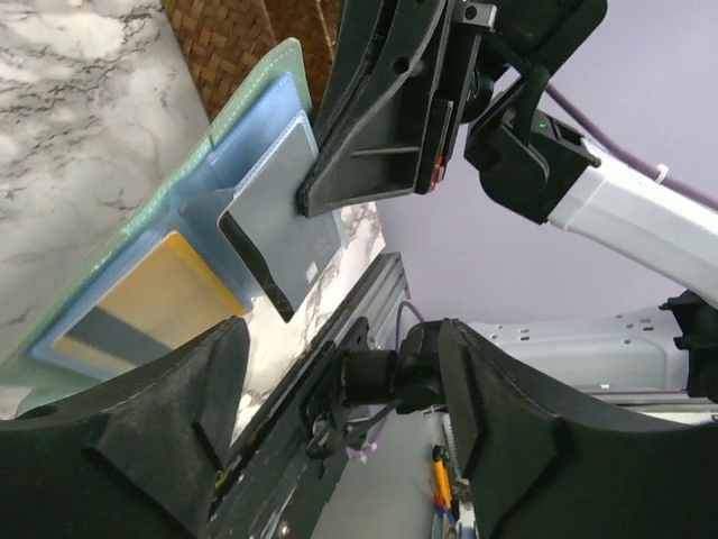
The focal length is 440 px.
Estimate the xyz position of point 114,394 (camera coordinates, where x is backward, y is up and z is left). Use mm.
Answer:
(-82, -23, 47)

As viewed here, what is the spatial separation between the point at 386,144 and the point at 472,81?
90mm

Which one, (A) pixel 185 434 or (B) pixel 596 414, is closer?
(B) pixel 596 414

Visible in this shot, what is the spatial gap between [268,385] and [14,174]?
24.7 centimetres

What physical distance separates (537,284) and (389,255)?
24.9 centimetres

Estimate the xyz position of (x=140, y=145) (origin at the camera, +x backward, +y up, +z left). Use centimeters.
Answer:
(-28.7, 8.5, 14.6)

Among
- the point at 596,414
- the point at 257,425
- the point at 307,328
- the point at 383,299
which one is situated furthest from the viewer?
the point at 383,299

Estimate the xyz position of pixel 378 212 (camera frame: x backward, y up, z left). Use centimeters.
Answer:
(-75.0, 10.6, -2.7)

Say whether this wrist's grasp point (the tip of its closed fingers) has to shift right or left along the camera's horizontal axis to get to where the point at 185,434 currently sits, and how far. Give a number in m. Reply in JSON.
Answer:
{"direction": "left", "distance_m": 0.032}

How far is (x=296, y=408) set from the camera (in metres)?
0.422

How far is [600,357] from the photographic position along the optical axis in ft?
1.266

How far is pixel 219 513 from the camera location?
31.7 centimetres

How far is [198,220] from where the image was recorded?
164 millimetres

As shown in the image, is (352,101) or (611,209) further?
(611,209)

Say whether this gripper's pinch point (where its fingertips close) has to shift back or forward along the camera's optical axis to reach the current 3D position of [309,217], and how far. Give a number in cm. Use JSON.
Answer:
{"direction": "forward", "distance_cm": 3.9}

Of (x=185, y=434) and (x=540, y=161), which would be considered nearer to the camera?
(x=185, y=434)

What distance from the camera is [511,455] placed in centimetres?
7.9

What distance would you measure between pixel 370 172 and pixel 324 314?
0.307 meters

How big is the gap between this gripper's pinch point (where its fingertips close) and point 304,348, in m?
0.315

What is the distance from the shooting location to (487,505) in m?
0.093

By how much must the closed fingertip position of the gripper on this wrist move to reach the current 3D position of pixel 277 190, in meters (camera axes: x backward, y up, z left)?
(-0.024, 0.052, 0.027)

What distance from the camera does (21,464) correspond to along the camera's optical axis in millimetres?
51

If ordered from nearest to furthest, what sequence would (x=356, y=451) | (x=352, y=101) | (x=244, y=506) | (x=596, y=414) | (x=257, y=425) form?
(x=596, y=414) → (x=352, y=101) → (x=244, y=506) → (x=257, y=425) → (x=356, y=451)

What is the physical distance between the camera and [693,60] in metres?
0.533

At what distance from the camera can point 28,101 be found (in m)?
0.223

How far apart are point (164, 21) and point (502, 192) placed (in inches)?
10.80

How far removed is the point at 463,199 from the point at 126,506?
0.680m
